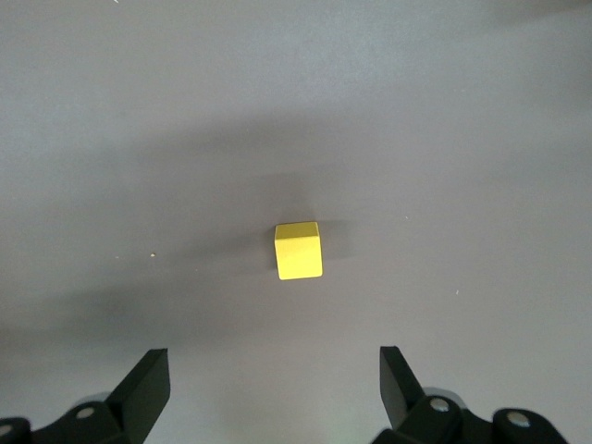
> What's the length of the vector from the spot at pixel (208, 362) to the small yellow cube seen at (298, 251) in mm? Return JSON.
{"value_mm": 237}
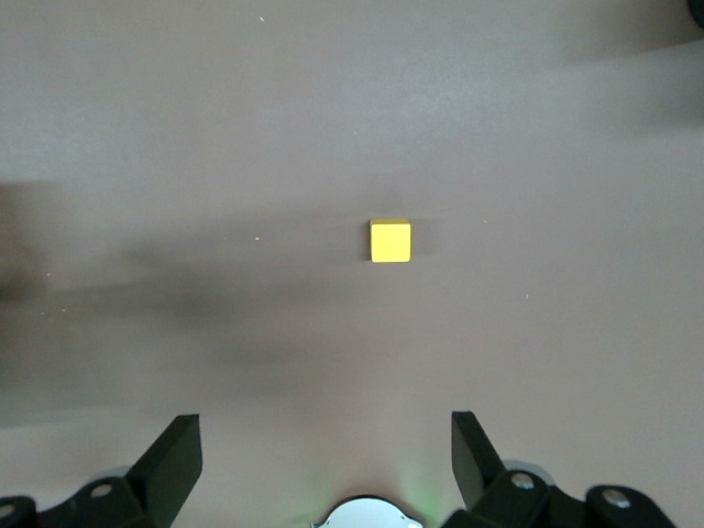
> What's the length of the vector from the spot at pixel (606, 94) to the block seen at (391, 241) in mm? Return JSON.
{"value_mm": 332}
